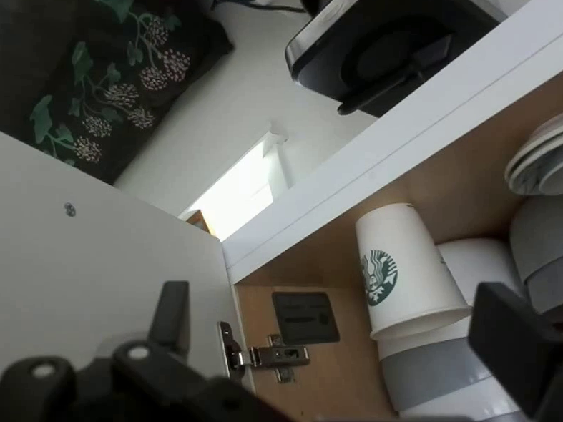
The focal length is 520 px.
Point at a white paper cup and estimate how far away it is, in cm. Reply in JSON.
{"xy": [416, 301], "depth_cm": 38.1}
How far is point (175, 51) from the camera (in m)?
1.172
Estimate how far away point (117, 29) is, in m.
1.217
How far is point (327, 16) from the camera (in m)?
0.533
